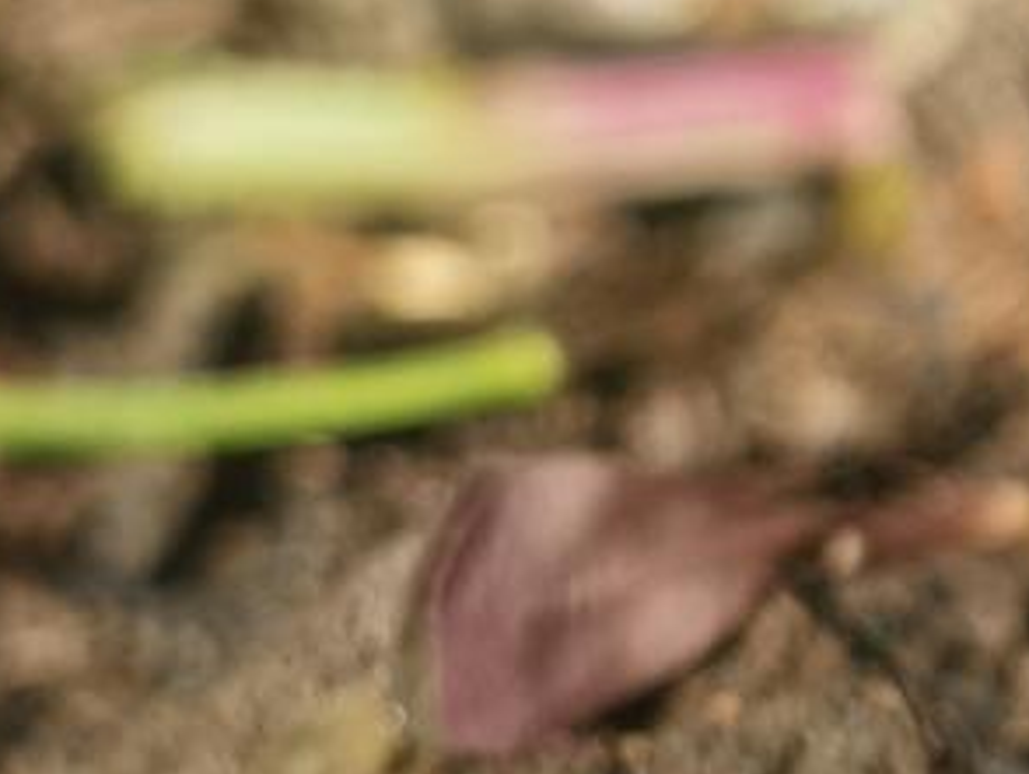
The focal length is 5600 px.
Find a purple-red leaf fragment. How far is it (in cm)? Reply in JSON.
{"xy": [589, 590], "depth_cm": 19.0}
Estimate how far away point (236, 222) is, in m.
0.256
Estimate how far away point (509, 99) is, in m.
0.255
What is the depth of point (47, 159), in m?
0.254
